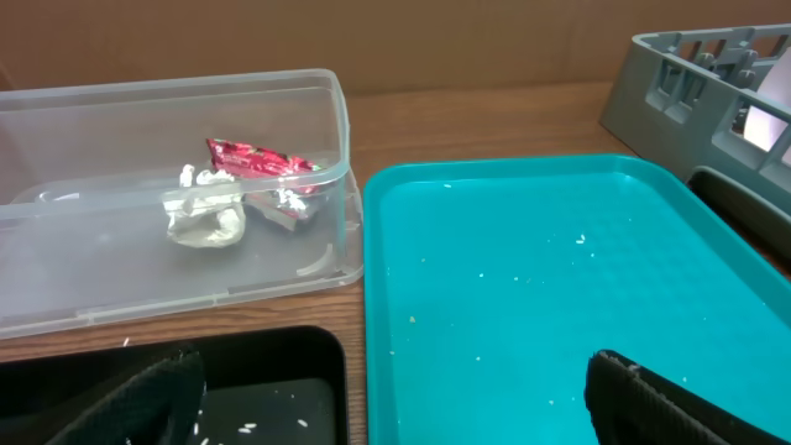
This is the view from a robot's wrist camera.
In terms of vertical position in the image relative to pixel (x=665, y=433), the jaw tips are further up.
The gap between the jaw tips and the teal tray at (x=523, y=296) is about 22 centimeters.
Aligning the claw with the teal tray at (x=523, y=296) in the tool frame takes 9 centimeters right and 11 centimeters down.
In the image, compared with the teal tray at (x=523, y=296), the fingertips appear lower.
